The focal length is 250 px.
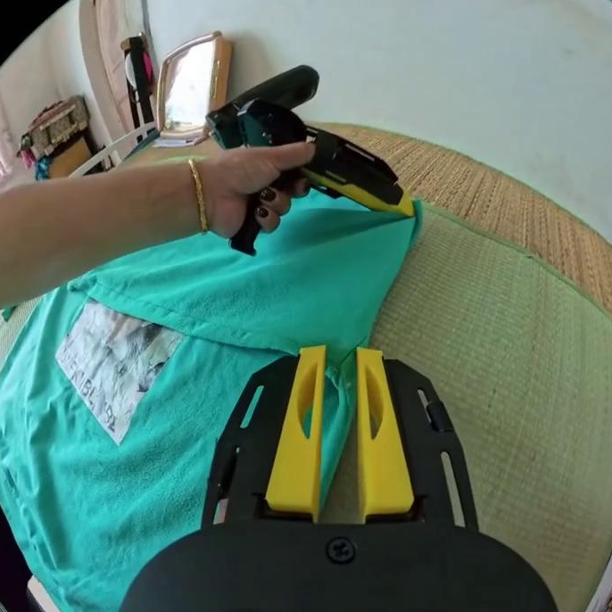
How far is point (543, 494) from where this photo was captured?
111 millimetres

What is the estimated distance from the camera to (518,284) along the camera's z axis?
0.810 feet

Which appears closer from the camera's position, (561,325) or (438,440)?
(438,440)

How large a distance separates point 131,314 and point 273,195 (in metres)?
0.228

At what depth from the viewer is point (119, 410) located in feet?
0.710

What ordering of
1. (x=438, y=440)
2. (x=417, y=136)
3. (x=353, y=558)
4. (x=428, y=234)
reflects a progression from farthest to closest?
(x=417, y=136) → (x=428, y=234) → (x=438, y=440) → (x=353, y=558)

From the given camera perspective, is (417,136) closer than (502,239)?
No

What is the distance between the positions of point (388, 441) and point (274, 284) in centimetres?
21.7

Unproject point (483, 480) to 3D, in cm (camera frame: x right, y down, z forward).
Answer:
(14.5, 13.8, 13.7)

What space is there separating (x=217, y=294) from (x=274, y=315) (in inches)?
2.91

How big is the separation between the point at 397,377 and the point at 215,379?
184 millimetres

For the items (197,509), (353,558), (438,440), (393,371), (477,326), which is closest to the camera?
(353,558)

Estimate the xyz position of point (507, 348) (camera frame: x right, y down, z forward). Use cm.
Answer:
(20.6, 3.5, 20.2)

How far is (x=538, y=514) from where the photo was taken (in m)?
0.102

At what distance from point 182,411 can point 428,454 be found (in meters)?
0.222

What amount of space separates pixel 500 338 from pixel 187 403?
322 millimetres

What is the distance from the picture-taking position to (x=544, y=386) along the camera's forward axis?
0.171 metres

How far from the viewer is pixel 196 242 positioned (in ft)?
1.099

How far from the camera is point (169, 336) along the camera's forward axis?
261 mm

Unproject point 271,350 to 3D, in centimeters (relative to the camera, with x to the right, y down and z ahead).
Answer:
(-3.2, 4.0, 23.1)

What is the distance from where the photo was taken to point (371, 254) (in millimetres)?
268

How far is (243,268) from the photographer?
0.934 ft

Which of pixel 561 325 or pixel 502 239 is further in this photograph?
pixel 502 239
